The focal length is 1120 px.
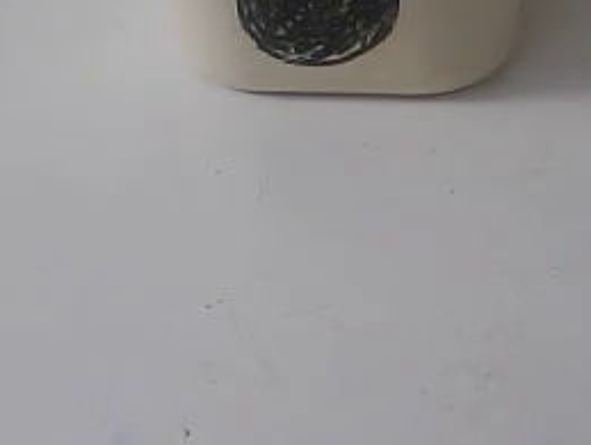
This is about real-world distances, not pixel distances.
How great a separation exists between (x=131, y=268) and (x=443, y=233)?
0.377 feet

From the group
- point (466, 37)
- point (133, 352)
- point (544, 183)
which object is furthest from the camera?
point (466, 37)

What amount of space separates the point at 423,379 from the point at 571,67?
0.221 meters

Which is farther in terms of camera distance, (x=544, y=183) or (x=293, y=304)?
(x=544, y=183)

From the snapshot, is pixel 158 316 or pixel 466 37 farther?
pixel 466 37

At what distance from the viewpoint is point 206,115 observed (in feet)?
1.635

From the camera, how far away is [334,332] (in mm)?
373

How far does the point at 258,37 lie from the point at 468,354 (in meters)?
0.187

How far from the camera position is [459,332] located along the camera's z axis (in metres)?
0.369

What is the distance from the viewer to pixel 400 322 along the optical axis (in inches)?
14.75

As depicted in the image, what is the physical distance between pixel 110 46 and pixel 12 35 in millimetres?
52

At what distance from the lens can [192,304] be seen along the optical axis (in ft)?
1.282

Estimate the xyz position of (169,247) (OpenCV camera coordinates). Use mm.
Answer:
(-46, 9, 420)

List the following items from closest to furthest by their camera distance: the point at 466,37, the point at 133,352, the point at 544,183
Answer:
the point at 133,352, the point at 544,183, the point at 466,37

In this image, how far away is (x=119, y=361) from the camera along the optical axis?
14.52 inches

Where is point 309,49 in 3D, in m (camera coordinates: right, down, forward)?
(0.006, -0.074, 0.483)

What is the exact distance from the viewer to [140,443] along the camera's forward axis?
1.106 ft

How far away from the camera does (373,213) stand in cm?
42.9

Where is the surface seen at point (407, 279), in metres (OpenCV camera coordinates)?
(0.039, 0.020, 0.394)

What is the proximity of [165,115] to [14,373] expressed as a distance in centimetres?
16.7

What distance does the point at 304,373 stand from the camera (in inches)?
14.08

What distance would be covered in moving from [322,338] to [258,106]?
0.160 m
